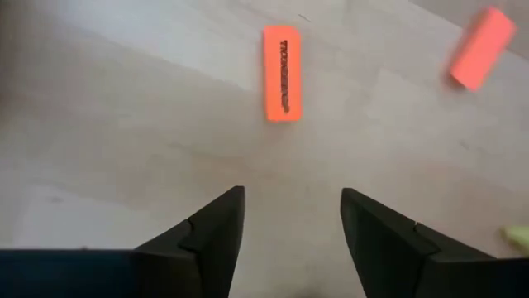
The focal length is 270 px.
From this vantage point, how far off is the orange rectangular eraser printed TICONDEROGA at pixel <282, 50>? 16 cm
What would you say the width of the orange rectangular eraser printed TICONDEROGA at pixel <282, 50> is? 2 cm
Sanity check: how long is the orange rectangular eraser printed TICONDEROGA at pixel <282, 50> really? 6 cm
